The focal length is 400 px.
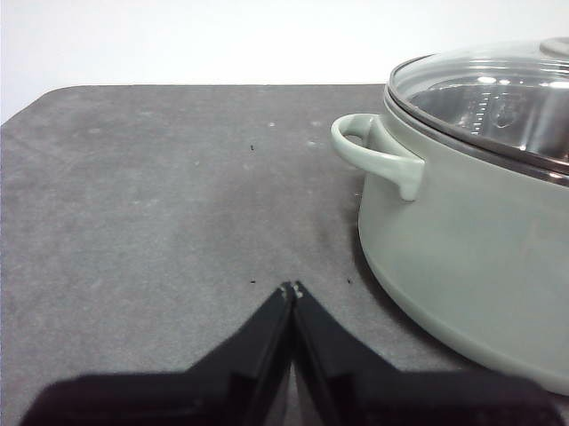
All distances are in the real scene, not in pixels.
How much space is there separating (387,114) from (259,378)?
20.2 centimetres

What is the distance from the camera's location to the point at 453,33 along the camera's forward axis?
715 mm

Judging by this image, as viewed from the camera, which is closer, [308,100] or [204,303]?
[204,303]

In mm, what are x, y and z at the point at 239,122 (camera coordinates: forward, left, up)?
(571, 73, 129)

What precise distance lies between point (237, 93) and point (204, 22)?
0.125 metres

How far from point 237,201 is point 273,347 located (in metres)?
0.315

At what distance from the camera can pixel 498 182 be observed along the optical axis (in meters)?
0.180

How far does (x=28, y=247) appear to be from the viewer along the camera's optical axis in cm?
33.2

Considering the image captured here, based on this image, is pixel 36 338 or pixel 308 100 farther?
pixel 308 100

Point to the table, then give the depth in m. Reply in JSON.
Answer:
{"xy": [160, 205], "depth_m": 0.388}

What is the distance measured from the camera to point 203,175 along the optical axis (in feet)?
1.449

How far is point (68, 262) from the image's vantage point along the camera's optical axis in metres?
0.318

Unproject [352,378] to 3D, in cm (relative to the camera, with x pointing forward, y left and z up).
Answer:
(5.7, -0.9, -2.3)

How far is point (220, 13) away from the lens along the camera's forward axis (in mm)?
664

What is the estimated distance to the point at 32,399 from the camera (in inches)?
8.79

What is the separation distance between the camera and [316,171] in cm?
45.2

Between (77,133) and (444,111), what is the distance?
45.3 centimetres

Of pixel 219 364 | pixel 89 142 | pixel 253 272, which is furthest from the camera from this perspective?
pixel 89 142
